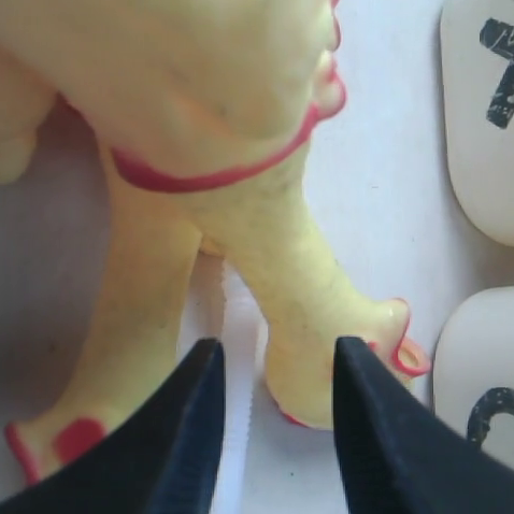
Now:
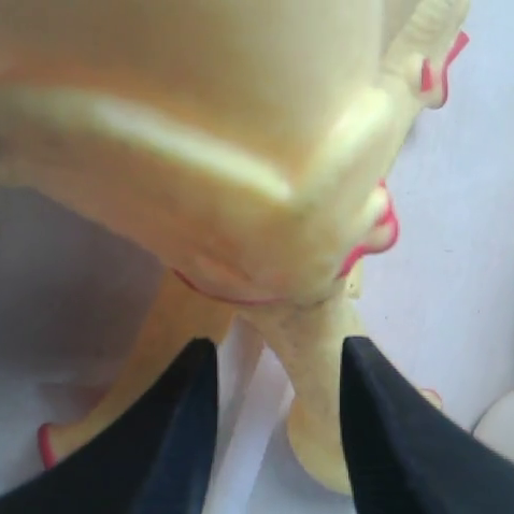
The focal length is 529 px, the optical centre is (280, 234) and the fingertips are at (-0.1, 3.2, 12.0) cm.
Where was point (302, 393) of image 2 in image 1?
[278, 318]
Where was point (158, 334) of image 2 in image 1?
[118, 294]
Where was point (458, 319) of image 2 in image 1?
[397, 248]
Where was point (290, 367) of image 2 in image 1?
[263, 288]
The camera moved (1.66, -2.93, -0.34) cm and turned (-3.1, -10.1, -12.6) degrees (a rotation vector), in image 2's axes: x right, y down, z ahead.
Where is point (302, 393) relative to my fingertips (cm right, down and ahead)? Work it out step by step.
In image 1: (278, 318)
Lens distortion: small
Without the rotation = (278, 318) rotated by (3.1, 10.1, 12.6) degrees = (356, 298)
Parallax in y = 298 - 393 = -95 px
Pixels from centre = 298 - 234 = 64 px
Depth = (focal length * move down - pixels from centre * move ahead) / parallax = (529 * (-2.93) - 64 * (-0.34)) / (-95) = (-1549.97 - (-21.76)) / (-95) = -1528.21 / (-95) = 16.1 cm
Right of the camera = (x - centre x) * depth / focal length = (302 - 280) * 16.1 / 529 = 0.7 cm
Down from the camera = (y - centre y) * depth / focal length = (393 - 234) * 16.1 / 529 = 4.8 cm
From the fingertips = (right, down, depth) - fingertips = (0.7, 4.8, 16.1) - (-0.1, 3.2, 12.0) = (0.8, 1.6, 4.1) cm
Would the fingertips close on that exact spot? no
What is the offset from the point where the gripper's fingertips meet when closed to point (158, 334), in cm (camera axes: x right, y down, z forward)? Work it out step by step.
In image 1: (118, 294)
Lens distortion: small
Without the rotation = (118, 294) rotated by (3.1, 10.1, 12.6) degrees = (210, 238)
Parallax in y = 238 - 334 = -96 px
Pixels from centre = 238 - 234 = 4 px
Depth = (focal length * move down - pixels from centre * move ahead) / parallax = (529 * (-2.93) - 4 * (-0.34)) / (-96) = (-1549.97 - (-1.36)) / (-96) = -1548.61 / (-96) = 16.1 cm
Right of the camera = (x - centre x) * depth / focal length = (158 - 280) * 16.1 / 529 = -3.7 cm
Down from the camera = (y - centre y) * depth / focal length = (334 - 234) * 16.1 / 529 = 3.0 cm
From the fingertips = (right, down, depth) - fingertips = (-3.7, 3.0, 16.1) - (-0.1, 3.2, 12.0) = (-3.6, -0.2, 4.1) cm
Would the fingertips close on that exact spot? no
